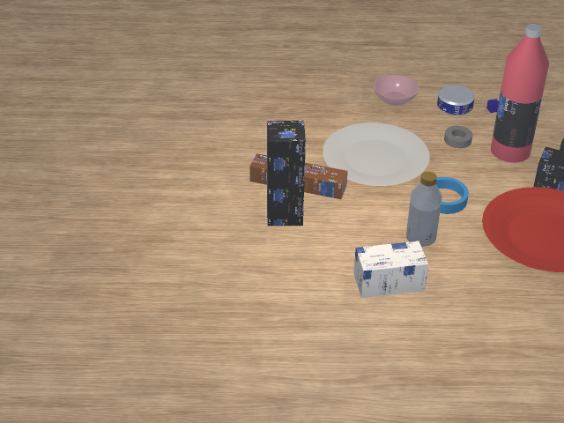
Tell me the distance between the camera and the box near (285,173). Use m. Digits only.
1.95
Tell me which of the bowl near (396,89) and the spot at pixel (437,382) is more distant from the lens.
bowl near (396,89)
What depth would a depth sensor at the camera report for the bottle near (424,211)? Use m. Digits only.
1.94
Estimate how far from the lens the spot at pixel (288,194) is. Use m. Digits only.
1.99
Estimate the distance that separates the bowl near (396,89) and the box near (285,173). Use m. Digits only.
0.58
